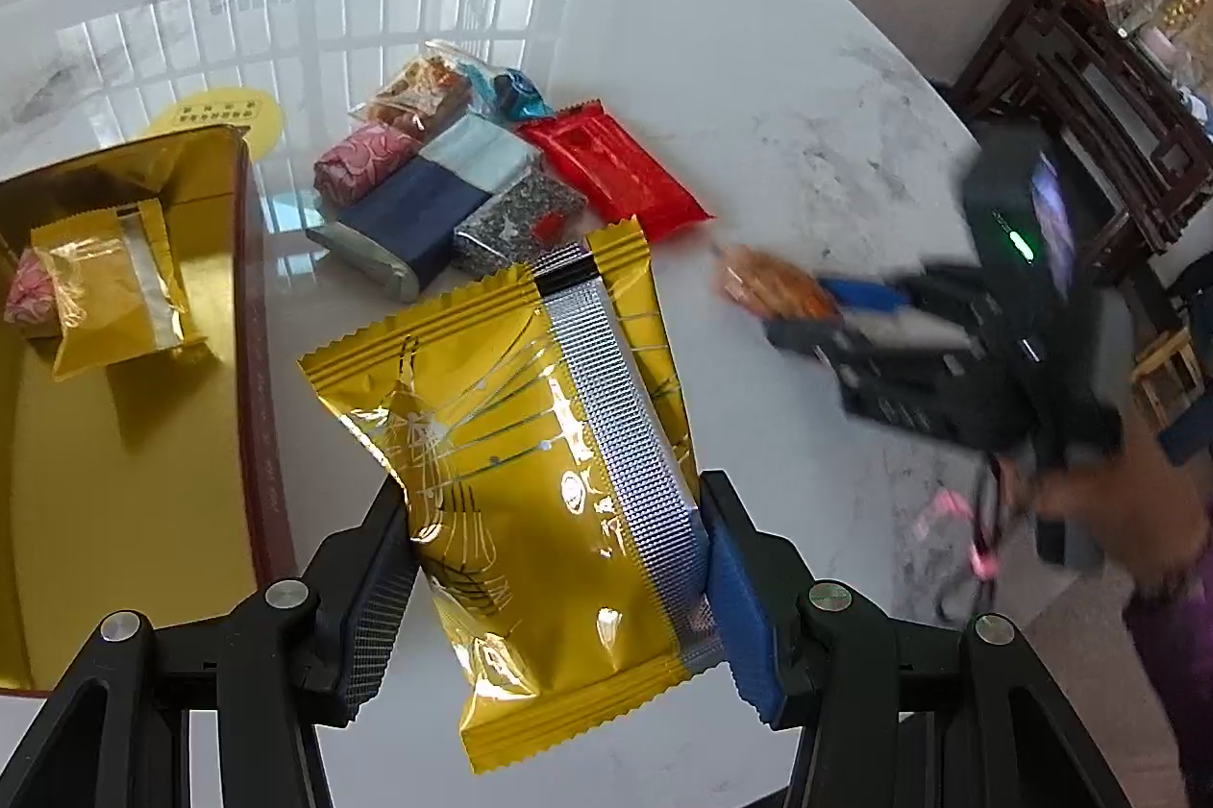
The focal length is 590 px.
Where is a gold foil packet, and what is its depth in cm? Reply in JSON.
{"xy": [518, 402], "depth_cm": 10.6}
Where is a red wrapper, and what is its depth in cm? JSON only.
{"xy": [588, 150], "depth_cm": 31.7}
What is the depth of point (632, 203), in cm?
29.8
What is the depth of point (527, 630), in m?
0.10
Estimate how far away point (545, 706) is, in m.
0.09
